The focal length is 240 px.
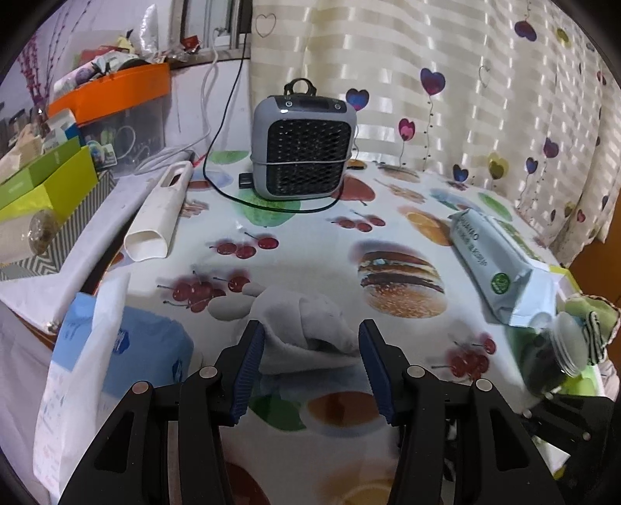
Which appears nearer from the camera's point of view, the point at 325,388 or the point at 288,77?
the point at 325,388

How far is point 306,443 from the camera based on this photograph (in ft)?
0.386

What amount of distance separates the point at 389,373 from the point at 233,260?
0.585 ft

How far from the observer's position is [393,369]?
7.8 cm

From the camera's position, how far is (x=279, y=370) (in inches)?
5.29

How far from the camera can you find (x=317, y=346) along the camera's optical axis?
13.2 centimetres

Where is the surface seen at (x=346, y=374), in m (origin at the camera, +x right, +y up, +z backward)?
(0.026, -0.077, -0.153)

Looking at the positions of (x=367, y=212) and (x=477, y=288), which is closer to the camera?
(x=477, y=288)

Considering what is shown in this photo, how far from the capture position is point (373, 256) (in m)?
0.241

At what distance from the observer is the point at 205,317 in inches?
6.78

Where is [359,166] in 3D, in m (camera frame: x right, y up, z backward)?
(0.090, 0.176, -0.403)

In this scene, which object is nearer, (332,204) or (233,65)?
(332,204)

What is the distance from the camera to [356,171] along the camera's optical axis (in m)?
0.397

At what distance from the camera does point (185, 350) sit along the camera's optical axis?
4.46 inches

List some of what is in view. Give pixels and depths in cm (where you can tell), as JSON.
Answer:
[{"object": "blue-and-white bag", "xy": [117, 350]}, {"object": "tablecloth", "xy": [311, 249], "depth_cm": 23.9}, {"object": "pale blue packet", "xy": [493, 264], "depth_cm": 20.1}, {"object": "orange-lidded bin", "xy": [117, 91]}, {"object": "curtain", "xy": [466, 78]}, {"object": "grey fan heater", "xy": [303, 146], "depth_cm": 23.7}]

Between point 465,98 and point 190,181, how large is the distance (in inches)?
22.58

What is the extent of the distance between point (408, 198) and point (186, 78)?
0.525 m

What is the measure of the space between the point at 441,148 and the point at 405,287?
1.449ft
